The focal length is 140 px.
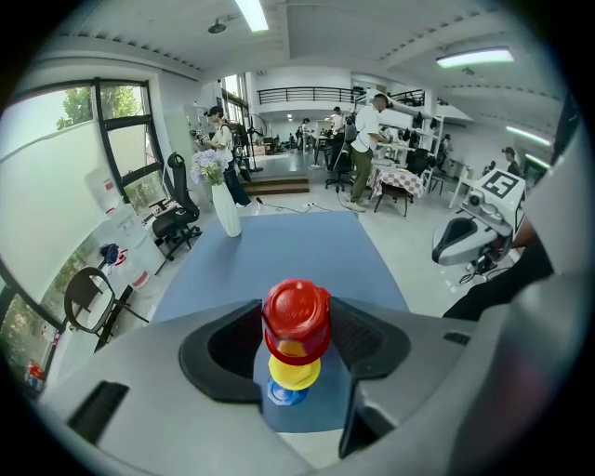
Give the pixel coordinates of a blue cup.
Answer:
(284,392)

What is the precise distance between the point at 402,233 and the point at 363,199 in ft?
3.471

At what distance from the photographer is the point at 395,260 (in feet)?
4.434

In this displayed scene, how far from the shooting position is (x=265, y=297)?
339 millimetres

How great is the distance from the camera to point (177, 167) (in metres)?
1.186

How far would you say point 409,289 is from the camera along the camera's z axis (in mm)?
1071

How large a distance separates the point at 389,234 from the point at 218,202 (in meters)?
1.970

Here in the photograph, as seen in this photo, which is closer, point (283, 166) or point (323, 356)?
point (323, 356)

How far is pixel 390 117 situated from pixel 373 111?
1365 mm

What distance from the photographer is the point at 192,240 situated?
66.53 inches

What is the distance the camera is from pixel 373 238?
5.405ft

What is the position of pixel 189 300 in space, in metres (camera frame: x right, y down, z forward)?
(-0.300, 0.194, 0.319)

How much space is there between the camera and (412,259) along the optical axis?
132.7 cm

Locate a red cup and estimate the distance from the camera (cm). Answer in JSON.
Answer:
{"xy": [296, 314], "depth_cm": 9.2}

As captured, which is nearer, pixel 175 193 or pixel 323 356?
pixel 323 356

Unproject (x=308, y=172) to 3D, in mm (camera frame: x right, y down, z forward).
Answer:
(324, -1474, 3274)

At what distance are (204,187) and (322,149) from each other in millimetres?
3505

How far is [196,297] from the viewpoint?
328 millimetres

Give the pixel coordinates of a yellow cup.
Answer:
(294, 370)

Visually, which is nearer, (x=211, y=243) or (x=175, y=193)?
(x=211, y=243)
